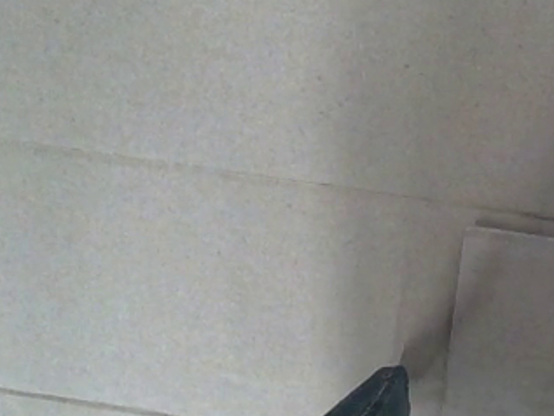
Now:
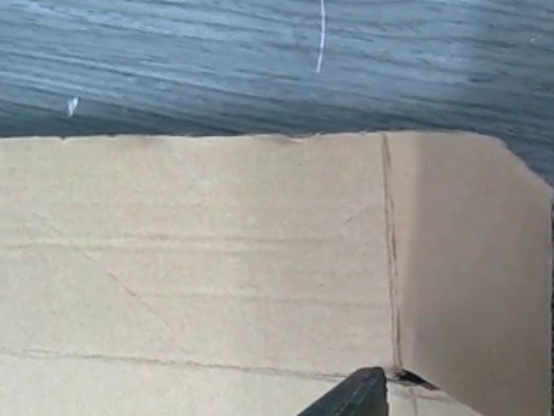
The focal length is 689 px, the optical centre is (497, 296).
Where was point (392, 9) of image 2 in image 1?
out of view
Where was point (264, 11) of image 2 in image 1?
out of view
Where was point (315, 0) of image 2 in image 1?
out of view
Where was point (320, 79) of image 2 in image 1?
out of view
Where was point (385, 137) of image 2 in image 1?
out of view
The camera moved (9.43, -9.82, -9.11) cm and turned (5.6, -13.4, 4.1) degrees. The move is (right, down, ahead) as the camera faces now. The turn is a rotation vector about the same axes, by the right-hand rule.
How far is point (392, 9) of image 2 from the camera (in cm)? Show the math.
In image 1: out of view, so can't triangulate
Estimated depth ≈ 16.2 cm
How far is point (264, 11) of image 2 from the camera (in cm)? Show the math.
In image 1: out of view, so can't triangulate
Estimated depth ≈ 17.0 cm
